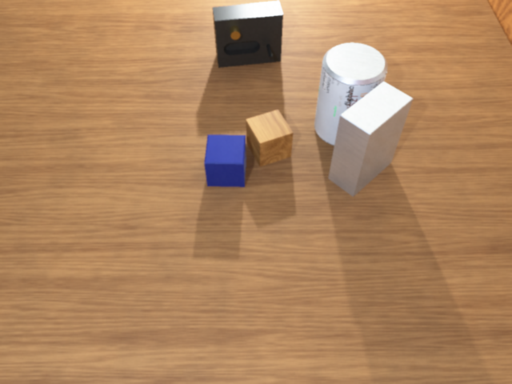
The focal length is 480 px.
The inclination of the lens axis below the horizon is 53°.
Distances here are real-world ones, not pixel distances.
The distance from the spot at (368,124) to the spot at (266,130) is 13 cm.
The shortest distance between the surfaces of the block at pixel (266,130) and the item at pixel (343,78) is 5 cm.
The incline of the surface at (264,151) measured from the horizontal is 90°.
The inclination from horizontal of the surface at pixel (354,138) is 90°.
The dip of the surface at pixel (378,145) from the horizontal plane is 90°.
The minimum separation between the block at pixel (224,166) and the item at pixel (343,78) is 10 cm.
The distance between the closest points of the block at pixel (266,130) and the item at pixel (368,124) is 6 cm.
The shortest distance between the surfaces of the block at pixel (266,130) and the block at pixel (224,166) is 1 cm.
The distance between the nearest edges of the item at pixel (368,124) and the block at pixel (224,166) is 10 cm.
